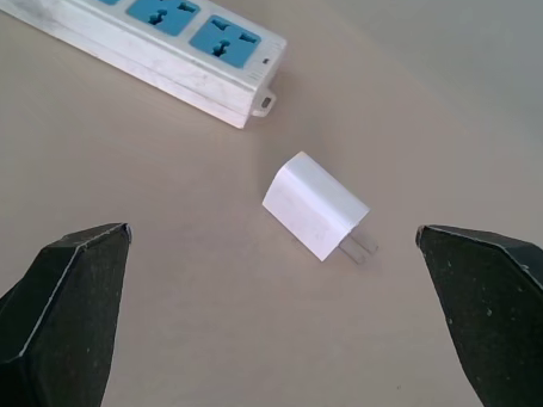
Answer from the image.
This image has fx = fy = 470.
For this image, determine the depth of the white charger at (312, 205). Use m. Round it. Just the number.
0.25
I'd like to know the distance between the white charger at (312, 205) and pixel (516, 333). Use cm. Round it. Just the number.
18
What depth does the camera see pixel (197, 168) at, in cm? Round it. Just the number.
27
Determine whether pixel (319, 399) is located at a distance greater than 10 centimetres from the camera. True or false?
True.
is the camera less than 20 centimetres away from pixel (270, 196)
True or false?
False.
